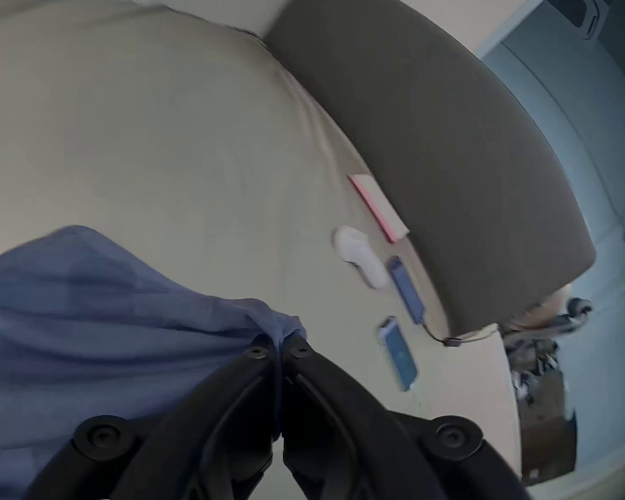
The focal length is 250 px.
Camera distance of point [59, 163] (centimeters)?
~16.2 centimeters
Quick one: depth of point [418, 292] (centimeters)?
~61.2 centimeters
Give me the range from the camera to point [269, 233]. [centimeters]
~34.8 centimeters
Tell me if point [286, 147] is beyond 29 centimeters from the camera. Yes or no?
yes
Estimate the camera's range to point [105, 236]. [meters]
~0.176 meters
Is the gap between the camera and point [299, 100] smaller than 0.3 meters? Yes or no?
no
